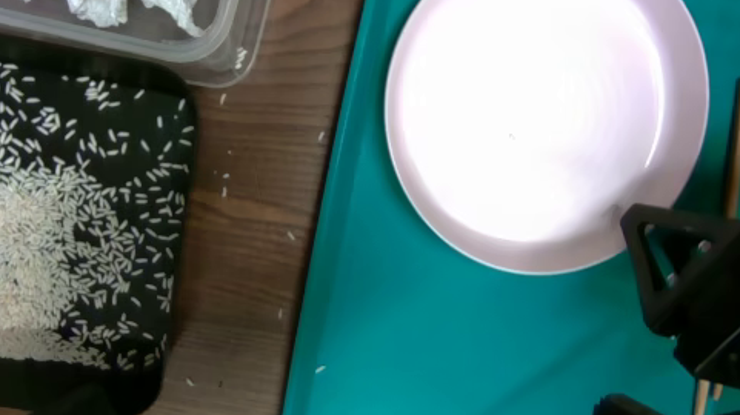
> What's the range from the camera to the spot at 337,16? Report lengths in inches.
11.3 in or so.
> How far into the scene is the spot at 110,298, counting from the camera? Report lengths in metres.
Looks like 0.284 m.
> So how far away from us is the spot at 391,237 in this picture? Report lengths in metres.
Maybe 0.301 m.
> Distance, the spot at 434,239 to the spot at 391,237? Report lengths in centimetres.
Best guess: 2.6 cm.
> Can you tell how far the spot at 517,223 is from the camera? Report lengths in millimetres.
Its depth is about 303 mm.
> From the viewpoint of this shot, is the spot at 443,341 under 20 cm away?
no
